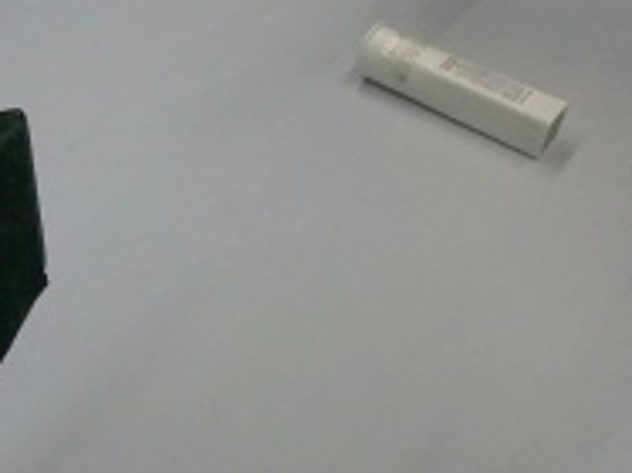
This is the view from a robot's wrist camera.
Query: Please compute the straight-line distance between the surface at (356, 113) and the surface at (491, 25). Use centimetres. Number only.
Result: 11.0
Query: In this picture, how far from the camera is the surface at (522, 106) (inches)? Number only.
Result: 11.5
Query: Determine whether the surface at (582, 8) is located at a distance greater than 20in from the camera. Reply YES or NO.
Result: NO
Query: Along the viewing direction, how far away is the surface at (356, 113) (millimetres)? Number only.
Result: 319
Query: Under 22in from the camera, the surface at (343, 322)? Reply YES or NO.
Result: YES
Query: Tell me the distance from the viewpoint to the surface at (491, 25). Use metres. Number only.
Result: 0.378
